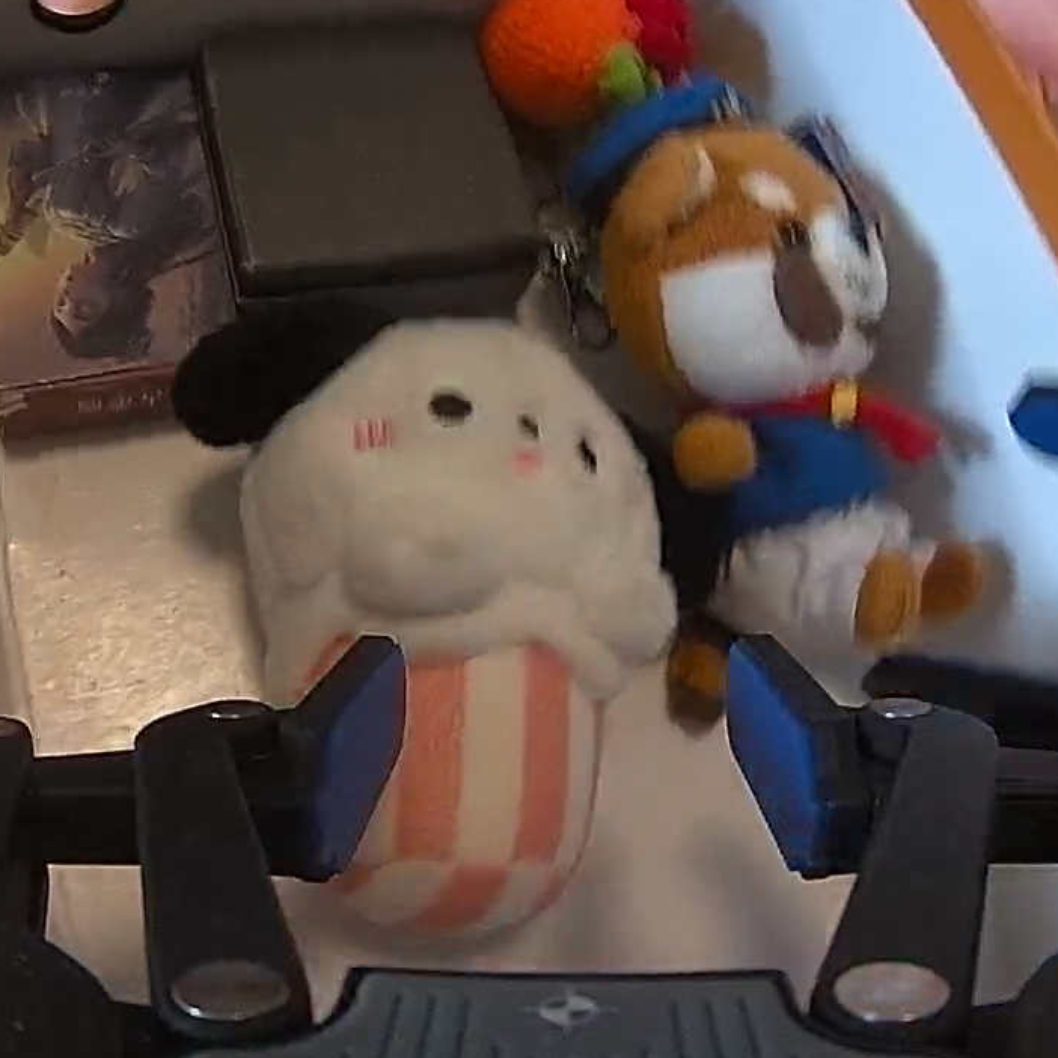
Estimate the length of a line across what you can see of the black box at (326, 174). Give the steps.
Actual size ≈ 7.2 cm
Opposite edges: (216, 179), (521, 166)
Apparent size = √((521 - 216)² + (179 - 166)²) = 305 px
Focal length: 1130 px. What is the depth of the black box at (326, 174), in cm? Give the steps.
Distance from the camera = focal length × actual size / apparent size = 1130 × 7.2 / 305 = 26.7 cm
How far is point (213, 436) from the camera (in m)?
0.215
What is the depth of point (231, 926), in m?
0.068
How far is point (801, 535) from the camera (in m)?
0.227
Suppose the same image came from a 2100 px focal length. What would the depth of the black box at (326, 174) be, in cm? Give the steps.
Distance from the camera = focal length × actual size / apparent size = 2100 × 7.2 / 305 = 49.6 cm
